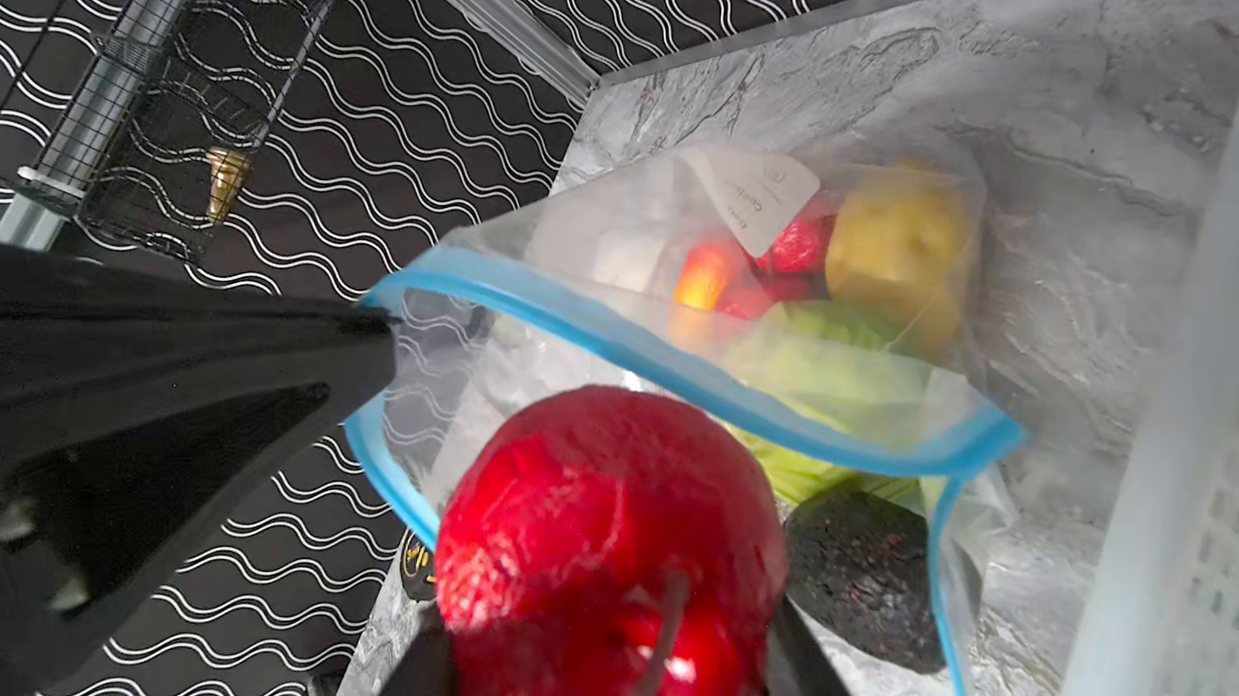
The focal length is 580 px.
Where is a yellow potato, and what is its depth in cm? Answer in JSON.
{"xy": [898, 248], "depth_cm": 27.7}
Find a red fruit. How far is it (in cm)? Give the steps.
Pixel: (606, 578)
Edges: (434, 578), (767, 640)
Apparent size = √((767 − 434)² + (640 − 578)²) = 339 px
Physical size ≈ 4.7 cm
Depth = focal length × physical size ÷ apparent size = 580 × 4.7 ÷ 339 = 8.0 cm
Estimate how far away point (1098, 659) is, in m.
0.138
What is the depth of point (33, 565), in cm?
9.5
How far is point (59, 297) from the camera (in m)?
0.094
